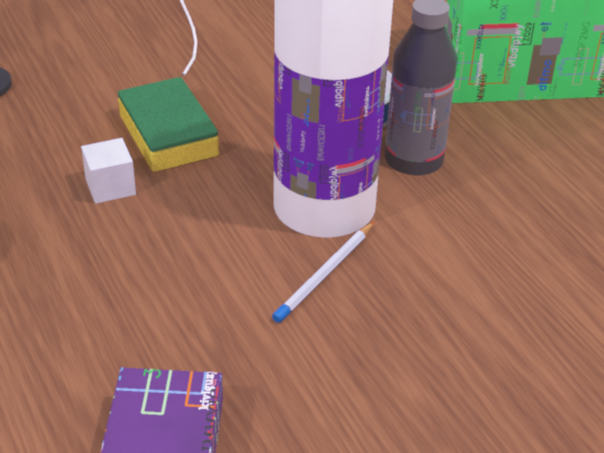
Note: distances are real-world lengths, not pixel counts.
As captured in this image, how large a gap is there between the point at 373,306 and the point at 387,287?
0.03m

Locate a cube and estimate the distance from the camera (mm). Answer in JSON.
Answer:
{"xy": [109, 170], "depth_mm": 909}

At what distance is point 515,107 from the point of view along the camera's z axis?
1050 millimetres

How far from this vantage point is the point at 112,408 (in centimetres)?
71.8

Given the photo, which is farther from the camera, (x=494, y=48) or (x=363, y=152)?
(x=494, y=48)

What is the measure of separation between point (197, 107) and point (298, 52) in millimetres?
219

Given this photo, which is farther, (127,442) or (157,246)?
(157,246)

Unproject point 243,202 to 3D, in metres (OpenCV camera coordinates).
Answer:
(-0.050, -0.021, 0.931)

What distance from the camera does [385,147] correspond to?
0.98 metres

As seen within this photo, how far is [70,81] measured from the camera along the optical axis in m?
1.07

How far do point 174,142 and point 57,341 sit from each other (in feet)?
0.74

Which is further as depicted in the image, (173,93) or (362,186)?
(173,93)

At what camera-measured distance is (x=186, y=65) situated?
1.09 m

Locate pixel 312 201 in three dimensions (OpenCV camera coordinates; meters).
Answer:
(0.009, -0.020, 0.875)

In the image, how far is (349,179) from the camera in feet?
2.83

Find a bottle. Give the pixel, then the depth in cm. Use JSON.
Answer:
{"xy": [421, 92], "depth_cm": 90.7}

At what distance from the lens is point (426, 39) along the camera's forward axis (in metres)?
0.89

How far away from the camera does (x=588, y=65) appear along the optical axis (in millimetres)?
1040

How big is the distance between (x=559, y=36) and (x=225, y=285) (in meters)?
0.41
